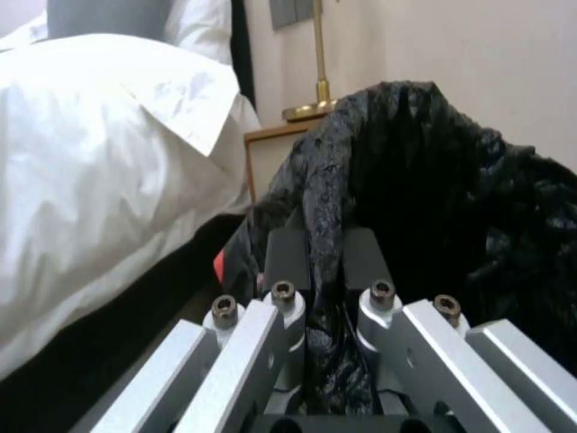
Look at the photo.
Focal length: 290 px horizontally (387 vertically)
Q: Work out whether the spot at (250, 33) or the crinkly black bag at (421, 180) is the more distant one.
A: The spot at (250, 33)
Q: How far would I have to move to get from the spot at (250, 33) to the crinkly black bag at (421, 180) in a straight line in m?
A: 0.963 metres
Q: Any idea how far the spot at (534, 111) is from the spot at (534, 55) in m?
A: 0.113 metres
Q: From the camera's point of view, is the spot at (119, 305) more than 0.2 metres away? True or false?
A: True
Q: Could you estimate how far the spot at (534, 55) is from the camera in m?
A: 0.790 metres
Q: How far is it from the spot at (119, 305) over to the spot at (314, 58) in m?
A: 0.787 metres
Q: depth from camera for the spot at (552, 112)
Answer in m.
A: 0.805 metres
